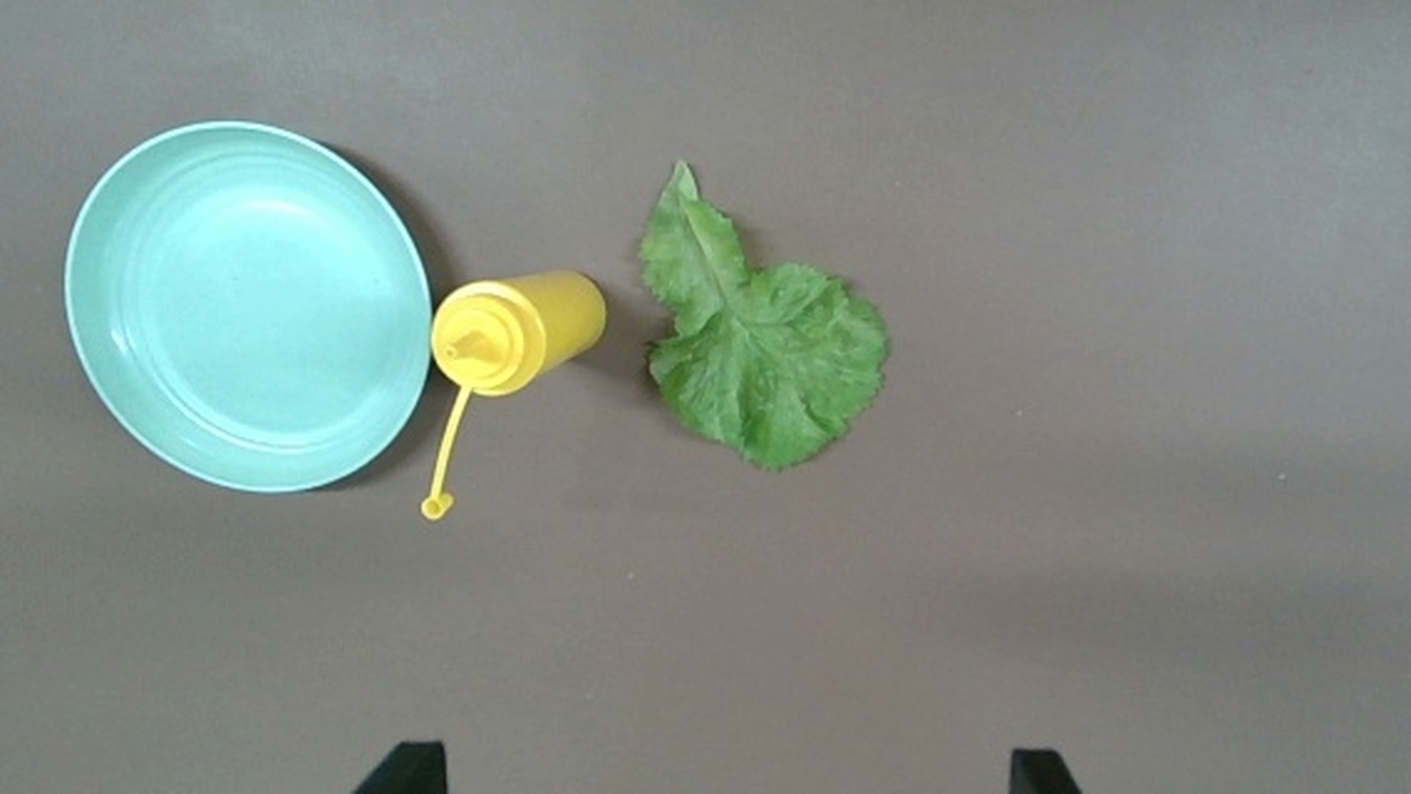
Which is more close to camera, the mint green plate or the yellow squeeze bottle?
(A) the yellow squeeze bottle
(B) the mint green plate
A
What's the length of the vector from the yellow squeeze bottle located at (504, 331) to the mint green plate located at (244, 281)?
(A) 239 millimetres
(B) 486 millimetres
A
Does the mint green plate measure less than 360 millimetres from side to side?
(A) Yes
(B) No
A
